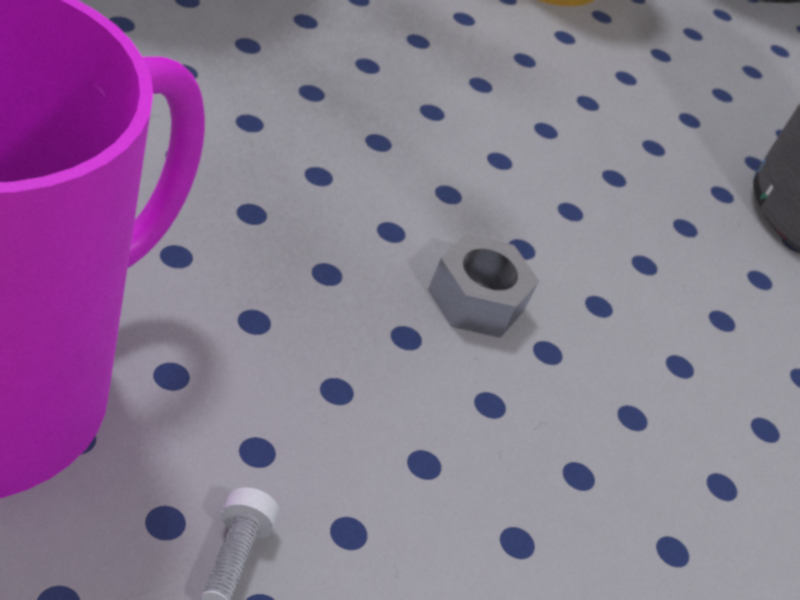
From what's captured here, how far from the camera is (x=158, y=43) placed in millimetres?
475

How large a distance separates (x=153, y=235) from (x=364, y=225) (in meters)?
0.103

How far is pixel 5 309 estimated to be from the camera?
26.0 cm

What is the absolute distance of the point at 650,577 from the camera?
355mm

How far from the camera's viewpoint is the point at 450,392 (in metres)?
0.386

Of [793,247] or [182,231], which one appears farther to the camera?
[793,247]

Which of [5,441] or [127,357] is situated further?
[127,357]

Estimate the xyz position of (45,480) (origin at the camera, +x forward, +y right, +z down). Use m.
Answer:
(0.321, -0.099, 0.051)

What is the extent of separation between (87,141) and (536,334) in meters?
0.181

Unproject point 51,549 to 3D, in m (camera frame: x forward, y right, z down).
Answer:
(0.307, -0.094, 0.067)

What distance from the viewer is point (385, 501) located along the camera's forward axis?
1.141ft

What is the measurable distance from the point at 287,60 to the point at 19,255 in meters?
0.262

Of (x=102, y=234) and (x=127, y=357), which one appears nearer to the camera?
(x=102, y=234)

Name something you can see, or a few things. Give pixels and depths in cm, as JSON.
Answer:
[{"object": "nut", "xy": [490, 272], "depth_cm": 42.3}]

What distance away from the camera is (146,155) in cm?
42.6

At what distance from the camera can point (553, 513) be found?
0.362 metres

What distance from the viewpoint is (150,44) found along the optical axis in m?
0.473

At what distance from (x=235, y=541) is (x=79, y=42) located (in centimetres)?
13.8
